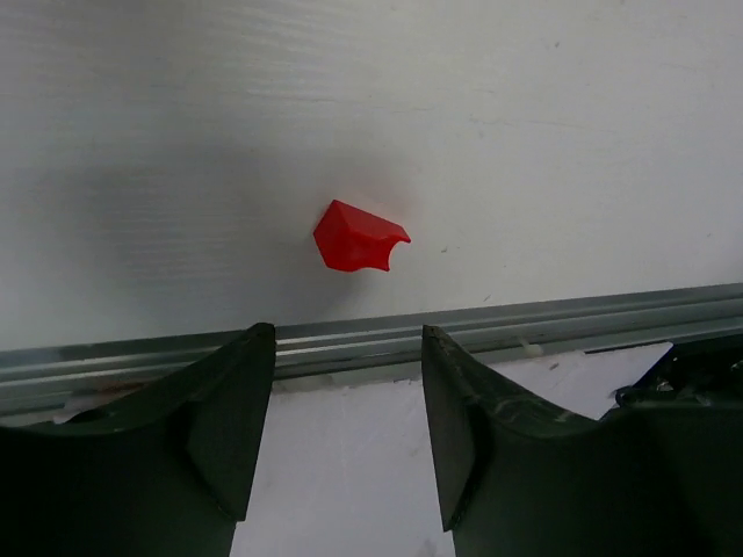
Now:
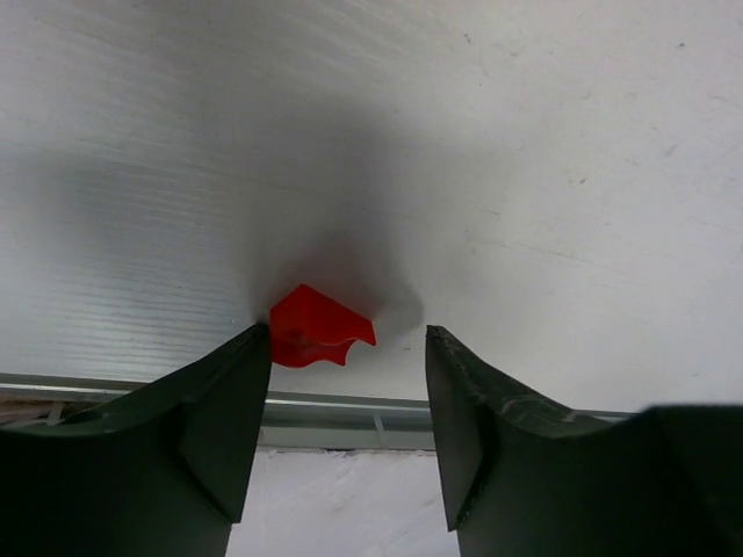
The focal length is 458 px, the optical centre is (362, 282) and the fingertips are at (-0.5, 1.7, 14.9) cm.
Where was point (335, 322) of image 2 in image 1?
[371, 230]
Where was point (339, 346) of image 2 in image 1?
[380, 250]
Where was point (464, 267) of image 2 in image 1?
[474, 153]
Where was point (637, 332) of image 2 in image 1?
[641, 194]
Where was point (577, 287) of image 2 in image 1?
[577, 155]
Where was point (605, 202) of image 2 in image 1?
[580, 60]
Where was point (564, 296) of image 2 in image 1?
[568, 167]
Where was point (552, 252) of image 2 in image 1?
[548, 122]
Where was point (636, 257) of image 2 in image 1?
[621, 112]
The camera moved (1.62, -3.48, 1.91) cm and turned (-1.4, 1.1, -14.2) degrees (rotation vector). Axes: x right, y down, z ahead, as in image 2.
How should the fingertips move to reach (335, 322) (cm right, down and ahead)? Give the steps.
Same point in image 1: (371, 230)
Lens distortion: small
Corrected for the turn = (371, 230) rotated by (1.4, -1.1, 14.2) degrees = (376, 221)
Parallax in y = 221 - 322 = -101 px
Pixels from centre = 221 - 282 = -61 px
Depth = (focal length * move down - pixels from centre * move ahead) / parallax = (458 * (-3.48) - (-61) * 1.91) / (-101) = (-1593.84 - (-116.51)) / (-101) = -1477.33 / (-101) = 14.6 cm
Right of the camera = (x - centre x) * depth / focal length = (335 - 362) * 14.6 / 458 = -0.9 cm
Down from the camera = (y - centre y) * depth / focal length = (322 - 282) * 14.6 / 458 = 1.3 cm
From the fingertips = (right, down, depth) - fingertips = (-0.9, 1.3, 14.6) - (-0.5, 1.7, 14.9) = (-0.4, -0.4, -0.3) cm
Between the fingers? yes
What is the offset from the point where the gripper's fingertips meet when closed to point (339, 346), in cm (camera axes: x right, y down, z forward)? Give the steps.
Same point in image 1: (380, 250)
Lens distortion: small
Corrected for the turn = (380, 250) rotated by (1.4, -1.1, 14.2) degrees = (380, 243)
Parallax in y = 243 - 346 = -103 px
Pixels from centre = 243 - 282 = -39 px
Depth = (focal length * move down - pixels from centre * move ahead) / parallax = (458 * (-3.48) - (-39) * 1.91) / (-103) = (-1593.84 - (-74.49)) / (-103) = -1519.35 / (-103) = 14.8 cm
Right of the camera = (x - centre x) * depth / focal length = (339 - 362) * 14.8 / 458 = -0.7 cm
Down from the camera = (y - centre y) * depth / focal length = (346 - 282) * 14.8 / 458 = 2.1 cm
From the fingertips = (right, down, depth) - fingertips = (-0.7, 2.1, 14.8) - (-0.5, 1.7, 14.9) = (-0.2, 0.4, -0.1) cm
Between the fingers? yes
